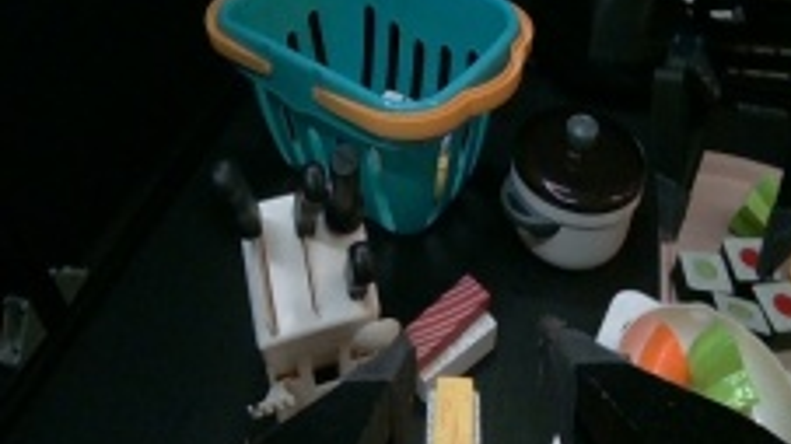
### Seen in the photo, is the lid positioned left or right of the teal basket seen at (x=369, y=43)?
right

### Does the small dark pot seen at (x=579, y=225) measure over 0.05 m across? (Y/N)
Y

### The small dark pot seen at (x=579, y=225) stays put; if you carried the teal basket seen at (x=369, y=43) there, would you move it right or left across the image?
right

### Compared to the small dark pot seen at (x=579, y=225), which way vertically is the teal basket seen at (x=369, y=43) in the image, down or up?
up

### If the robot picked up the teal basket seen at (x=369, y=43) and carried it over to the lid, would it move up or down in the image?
down

